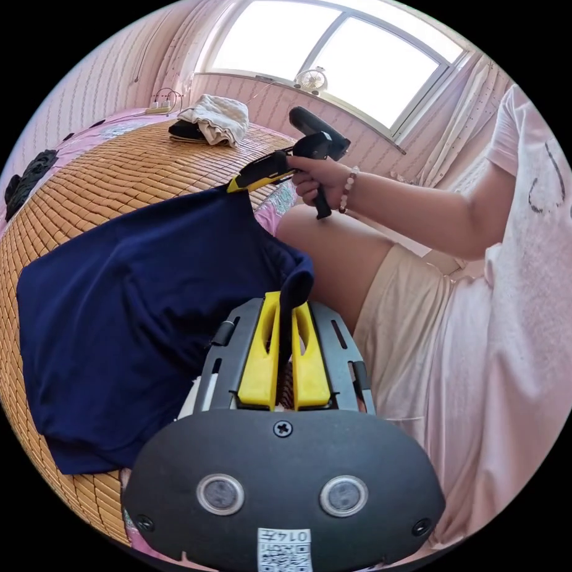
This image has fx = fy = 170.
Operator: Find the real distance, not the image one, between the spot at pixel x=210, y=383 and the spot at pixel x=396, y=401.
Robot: Roughly 18.2 cm.
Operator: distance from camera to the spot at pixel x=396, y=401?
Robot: Roughly 13.5 cm.
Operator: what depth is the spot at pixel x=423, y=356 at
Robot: Roughly 13.8 cm.
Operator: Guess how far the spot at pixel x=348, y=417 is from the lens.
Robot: Roughly 4.5 cm.
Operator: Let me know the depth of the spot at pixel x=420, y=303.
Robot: Roughly 16.6 cm.
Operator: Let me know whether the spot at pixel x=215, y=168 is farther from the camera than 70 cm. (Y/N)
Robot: N.
